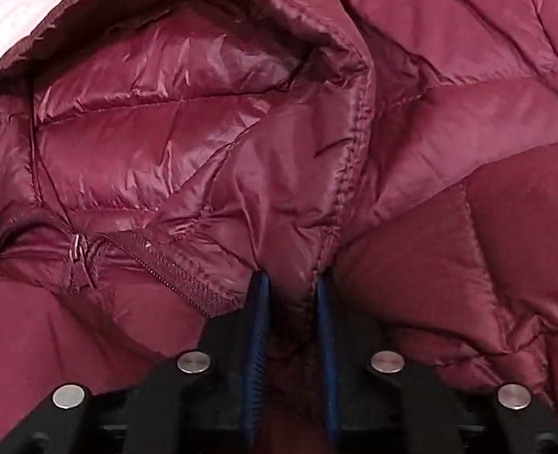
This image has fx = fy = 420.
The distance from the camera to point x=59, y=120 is 198 mm.
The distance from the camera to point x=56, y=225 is 158 mm.
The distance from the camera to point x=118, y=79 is 188 mm.
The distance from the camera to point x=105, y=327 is 126 mm.
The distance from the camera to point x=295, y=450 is 91 mm.
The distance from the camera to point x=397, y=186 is 109 mm.
